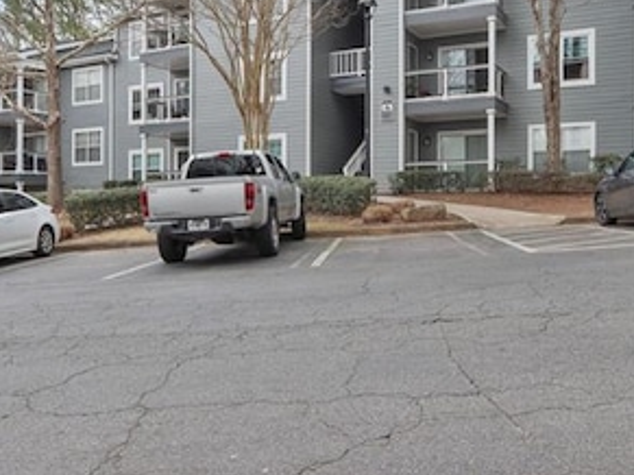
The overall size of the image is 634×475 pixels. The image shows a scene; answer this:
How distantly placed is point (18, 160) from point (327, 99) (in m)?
19.2

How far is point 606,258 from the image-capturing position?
7928mm

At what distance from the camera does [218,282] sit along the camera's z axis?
8495 mm

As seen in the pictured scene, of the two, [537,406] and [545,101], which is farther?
[545,101]

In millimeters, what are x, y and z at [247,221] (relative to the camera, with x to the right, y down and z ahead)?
(-1013, -259, 9954)

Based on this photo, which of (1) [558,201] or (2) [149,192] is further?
(1) [558,201]

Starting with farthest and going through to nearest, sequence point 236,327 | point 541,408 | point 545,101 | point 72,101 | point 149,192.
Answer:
point 72,101 > point 545,101 > point 149,192 > point 236,327 > point 541,408

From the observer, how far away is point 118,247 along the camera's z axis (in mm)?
14043

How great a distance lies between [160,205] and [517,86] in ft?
52.7

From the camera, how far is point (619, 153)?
20.4 metres

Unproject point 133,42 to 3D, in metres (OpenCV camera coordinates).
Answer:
(-8.31, -8.97, 30.61)

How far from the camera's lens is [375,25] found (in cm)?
2281

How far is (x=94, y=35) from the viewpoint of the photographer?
767 inches

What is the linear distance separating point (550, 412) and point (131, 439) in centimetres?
218

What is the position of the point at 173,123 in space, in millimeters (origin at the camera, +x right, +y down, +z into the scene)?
(-5691, -4615, 26801)

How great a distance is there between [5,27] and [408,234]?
14416 millimetres

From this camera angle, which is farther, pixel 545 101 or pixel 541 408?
pixel 545 101

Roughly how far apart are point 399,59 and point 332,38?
11.9 ft

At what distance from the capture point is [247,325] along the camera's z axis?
587 centimetres

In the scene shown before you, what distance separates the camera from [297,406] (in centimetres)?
385

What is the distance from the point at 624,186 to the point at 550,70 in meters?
9.43

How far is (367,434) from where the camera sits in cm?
338

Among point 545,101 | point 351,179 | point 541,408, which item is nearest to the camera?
point 541,408
